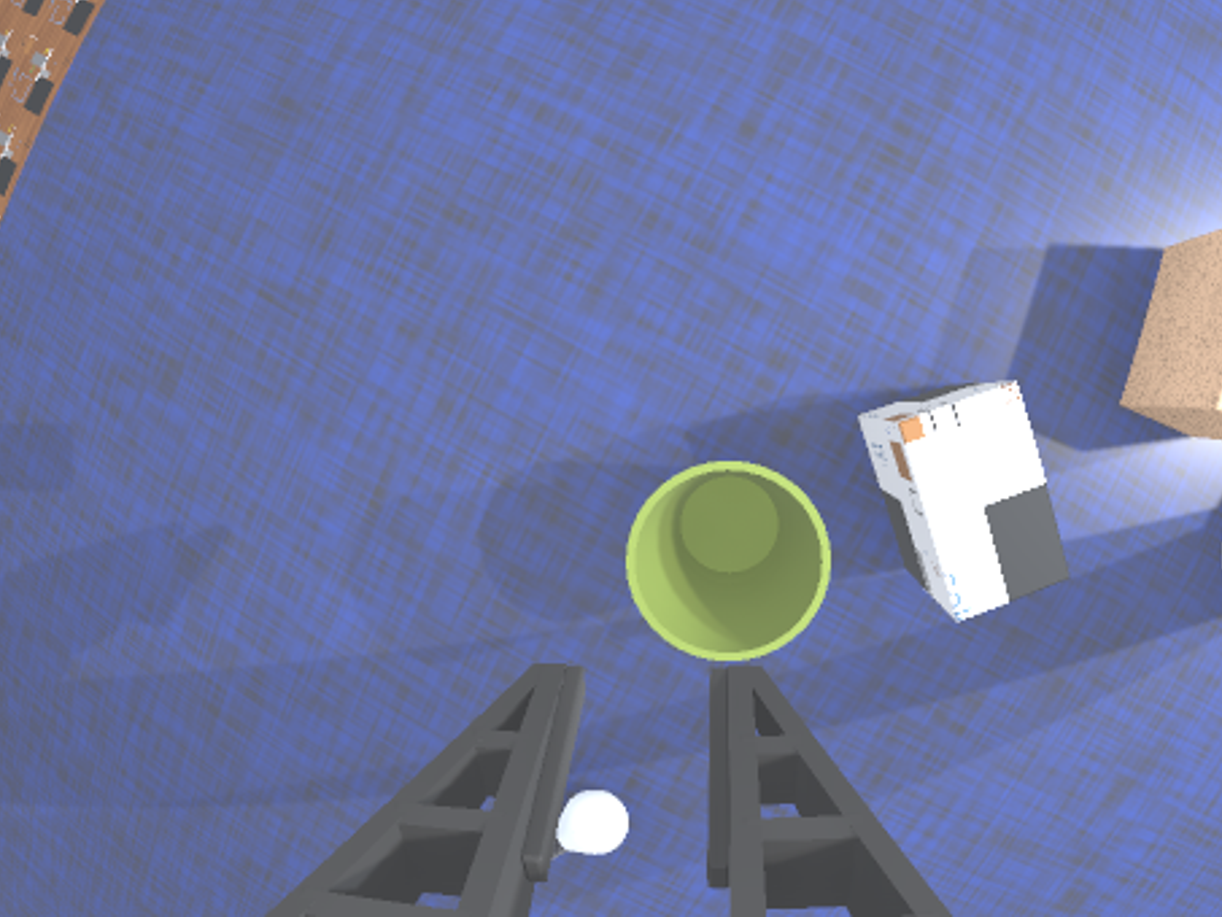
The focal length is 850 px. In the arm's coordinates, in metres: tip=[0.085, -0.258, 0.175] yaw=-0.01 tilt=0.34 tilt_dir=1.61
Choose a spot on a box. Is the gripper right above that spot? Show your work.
Box: pixel (967, 494)
Where the gripper would land: (706, 482)
Gap right in the image ≈ 0.092 m
Gap up in the image ≈ 0.004 m
Image right, in the arm's axes = (cos(yaw), sin(yaw)) = (cos(-0.01), sin(-0.01)) = (1.000, -0.010)
Image up, in the arm's axes = (-sin(yaw), cos(yaw)) = (0.010, 1.000)
Move = gap right × image right + gap up × image up = 0.092 × (1.000, -0.010) + 0.004 × (0.010, 1.000) = (0.092, 0.003) m
Target = tip + move = (0.085, -0.258) + (0.092, 0.003) = (0.177, -0.255) m
Length of the move = √(0.092² + 0.003²) = 0.092 m
Lined up (within 0.02 m)? 0.092 ≥ 0.02, so no
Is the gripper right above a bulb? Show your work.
Bulb: pixel (592, 823)
Where the gripper would land: (706, 482)
Gap right in the image ≈ -0.051 m
Gap up in the image ≈ -0.153 m
Image right, in the arm's axes = (cos(yaw), sin(yaw)) = (cos(-0.01), sin(-0.01)) = (1.000, -0.010)
Image up, in the arm's axes = (-sin(yaw), cos(yaw)) = (0.010, 1.000)
Move = gap right × image right + gap up × image up = -0.051 × (1.000, -0.010) + (-0.153) × (0.010, 1.000) = (-0.053, -0.152) m
Target = tip + move = (0.085, -0.258) + (-0.053, -0.152) = (0.032, -0.410) m
Length of the move = √((-0.053)² + (-0.152)²) = 0.161 m
Lined up (within 0.02 m)? 0.161 ≥ 0.02, so no
